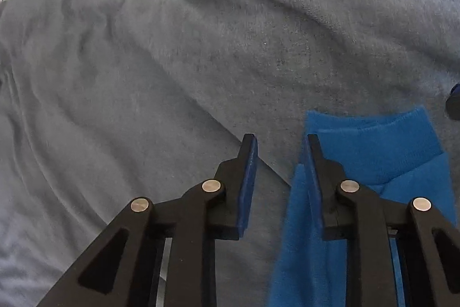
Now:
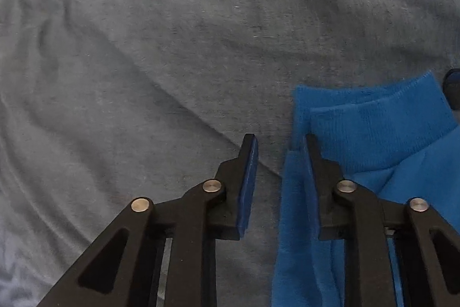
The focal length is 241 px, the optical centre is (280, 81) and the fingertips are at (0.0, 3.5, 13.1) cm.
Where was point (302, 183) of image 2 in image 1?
[306, 190]
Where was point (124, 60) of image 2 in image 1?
[164, 76]
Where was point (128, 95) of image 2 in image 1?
[165, 106]
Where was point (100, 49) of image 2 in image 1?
[140, 64]
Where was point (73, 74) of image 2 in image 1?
[111, 82]
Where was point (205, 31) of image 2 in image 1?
[237, 61]
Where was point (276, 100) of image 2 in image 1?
[291, 122]
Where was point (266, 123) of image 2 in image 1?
[281, 140]
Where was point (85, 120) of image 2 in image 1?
[120, 123]
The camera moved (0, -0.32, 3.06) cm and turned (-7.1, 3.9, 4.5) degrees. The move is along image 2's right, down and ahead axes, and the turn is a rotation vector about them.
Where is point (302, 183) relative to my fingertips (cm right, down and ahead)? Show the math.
Same point in image 1: (306, 190)
Lens distortion: too large to triangulate
Estimated depth ≈ 11.6 cm
Right of the camera ≈ 1.2 cm
Down from the camera ≈ 5.3 cm
From the fingertips = (right, down, depth) - fingertips = (1.2, 5.3, 11.6) - (0.0, 3.5, 13.1) = (1.2, 1.8, -1.5) cm
Between the fingers? maybe
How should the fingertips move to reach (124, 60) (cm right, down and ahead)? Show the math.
Same point in image 1: (164, 76)
Lens distortion: too large to triangulate
Estimated depth ≈ 13.2 cm
Right of the camera ≈ -10.1 cm
Down from the camera ≈ -1.3 cm
From the fingertips = (right, down, depth) - fingertips = (-10.1, -1.3, 13.2) - (0.0, 3.5, 13.1) = (-10.1, -4.8, 0.1) cm
Between the fingers? no
